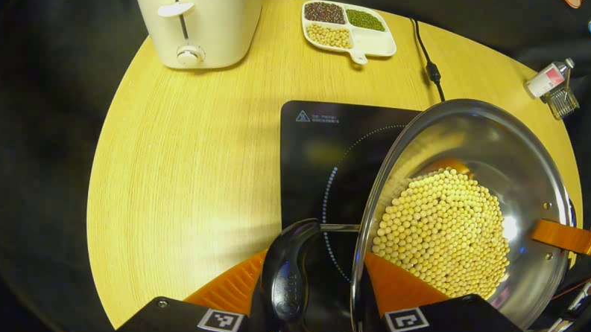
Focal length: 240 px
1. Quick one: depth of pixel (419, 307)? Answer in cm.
6.3
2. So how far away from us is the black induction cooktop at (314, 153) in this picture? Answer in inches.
7.9
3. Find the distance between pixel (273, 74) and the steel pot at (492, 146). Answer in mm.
234
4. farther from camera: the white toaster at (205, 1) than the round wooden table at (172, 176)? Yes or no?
no
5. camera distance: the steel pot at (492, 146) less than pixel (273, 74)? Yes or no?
yes
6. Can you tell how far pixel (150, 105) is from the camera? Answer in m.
0.216
